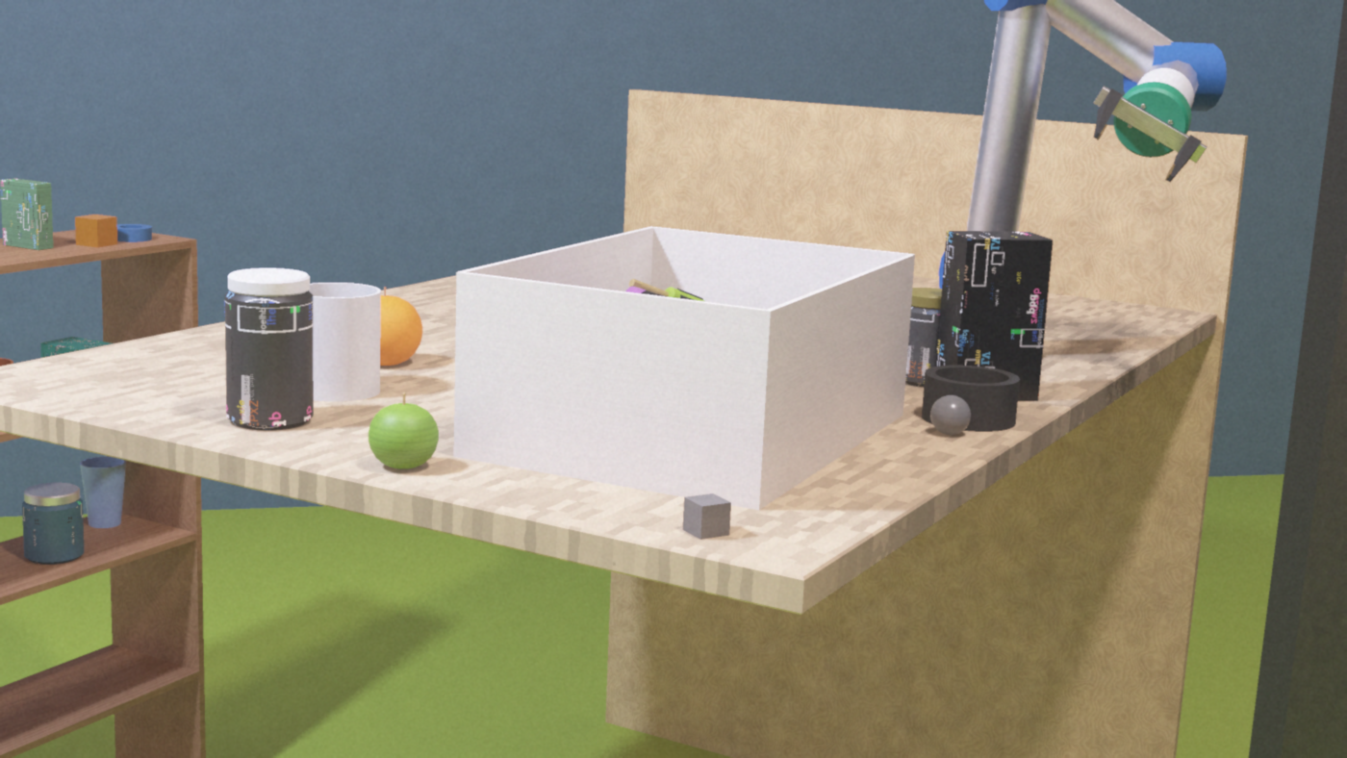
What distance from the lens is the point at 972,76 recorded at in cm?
457.9

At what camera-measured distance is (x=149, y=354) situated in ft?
6.309

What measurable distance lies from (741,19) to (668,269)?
8.660 ft

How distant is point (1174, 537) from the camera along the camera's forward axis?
2588 millimetres

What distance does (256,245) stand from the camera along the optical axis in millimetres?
4201

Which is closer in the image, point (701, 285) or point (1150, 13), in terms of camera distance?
point (701, 285)

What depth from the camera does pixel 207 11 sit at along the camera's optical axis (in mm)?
4051

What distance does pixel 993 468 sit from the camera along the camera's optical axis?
165.0 cm

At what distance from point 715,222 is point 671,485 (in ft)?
4.764

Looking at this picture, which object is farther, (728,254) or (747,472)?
(728,254)

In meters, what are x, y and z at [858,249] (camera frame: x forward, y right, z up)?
(1.778, 0.192, 0.134)

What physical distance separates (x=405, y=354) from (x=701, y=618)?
4.134 feet

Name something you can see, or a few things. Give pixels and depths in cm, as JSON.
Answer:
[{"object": "jar", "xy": [269, 349], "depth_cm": 160.1}]

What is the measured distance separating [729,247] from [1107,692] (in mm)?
1220

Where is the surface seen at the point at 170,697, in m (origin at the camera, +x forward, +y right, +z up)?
(2.756, -0.808, -0.512)

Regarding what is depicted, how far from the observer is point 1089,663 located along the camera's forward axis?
2688mm

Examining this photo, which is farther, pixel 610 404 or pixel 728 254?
pixel 728 254

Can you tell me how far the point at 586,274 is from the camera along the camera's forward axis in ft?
5.719
